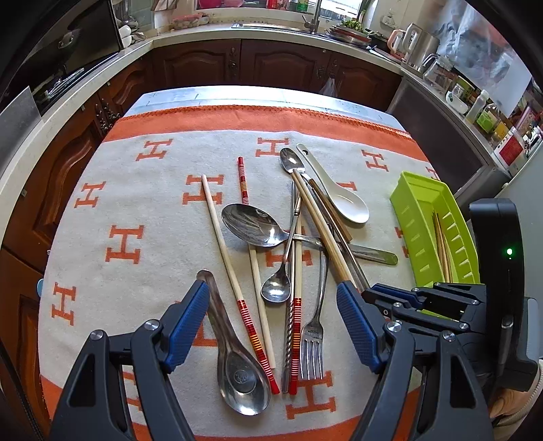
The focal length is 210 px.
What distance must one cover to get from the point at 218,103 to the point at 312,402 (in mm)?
463

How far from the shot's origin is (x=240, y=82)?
2.283ft

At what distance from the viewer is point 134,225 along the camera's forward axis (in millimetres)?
195

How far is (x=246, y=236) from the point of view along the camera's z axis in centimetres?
18.7

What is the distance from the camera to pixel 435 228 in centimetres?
24.9

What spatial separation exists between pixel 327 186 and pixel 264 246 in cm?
11.1

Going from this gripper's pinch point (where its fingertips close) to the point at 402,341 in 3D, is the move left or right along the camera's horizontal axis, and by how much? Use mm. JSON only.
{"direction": "right", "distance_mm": 53}

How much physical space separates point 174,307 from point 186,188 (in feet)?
0.562

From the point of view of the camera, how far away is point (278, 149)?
279 millimetres

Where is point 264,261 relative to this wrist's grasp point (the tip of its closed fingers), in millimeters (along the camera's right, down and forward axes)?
(-6, -5, 67)

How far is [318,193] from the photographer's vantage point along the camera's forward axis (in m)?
0.235

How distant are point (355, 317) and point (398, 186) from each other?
228 millimetres

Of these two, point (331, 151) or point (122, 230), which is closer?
point (122, 230)

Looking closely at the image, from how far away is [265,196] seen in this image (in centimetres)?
23.5

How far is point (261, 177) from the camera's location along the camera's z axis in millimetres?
248

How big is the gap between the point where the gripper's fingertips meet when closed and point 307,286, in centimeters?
7.2

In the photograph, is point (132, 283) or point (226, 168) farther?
point (226, 168)

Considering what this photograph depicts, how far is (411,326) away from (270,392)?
0.120 m

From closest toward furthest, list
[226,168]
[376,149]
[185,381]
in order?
1. [185,381]
2. [226,168]
3. [376,149]

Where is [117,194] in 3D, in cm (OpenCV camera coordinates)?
(-19.4, -4.6, 21.1)

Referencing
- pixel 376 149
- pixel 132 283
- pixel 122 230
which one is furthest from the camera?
pixel 376 149

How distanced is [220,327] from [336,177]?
0.757ft

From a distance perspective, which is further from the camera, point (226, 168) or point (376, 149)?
point (376, 149)

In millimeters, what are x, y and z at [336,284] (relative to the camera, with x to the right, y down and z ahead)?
(65, 53, 195)

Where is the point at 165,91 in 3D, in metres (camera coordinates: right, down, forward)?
(-0.246, -0.328, 0.365)

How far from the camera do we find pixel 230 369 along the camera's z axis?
141 mm

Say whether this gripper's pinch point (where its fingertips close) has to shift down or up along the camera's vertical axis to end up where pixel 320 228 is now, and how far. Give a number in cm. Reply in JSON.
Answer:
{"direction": "up", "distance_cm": 3.7}
